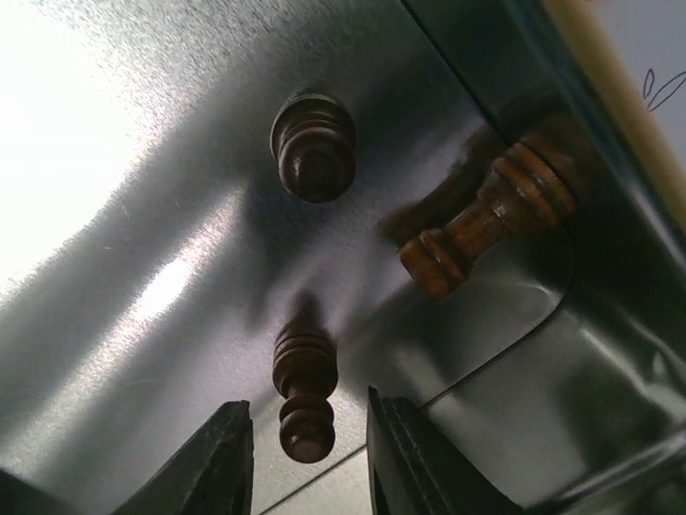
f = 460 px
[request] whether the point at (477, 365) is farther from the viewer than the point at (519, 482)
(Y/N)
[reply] N
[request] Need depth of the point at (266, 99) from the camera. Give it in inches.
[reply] approximately 3.5 inches
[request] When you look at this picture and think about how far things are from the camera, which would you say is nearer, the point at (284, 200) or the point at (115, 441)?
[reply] the point at (284, 200)
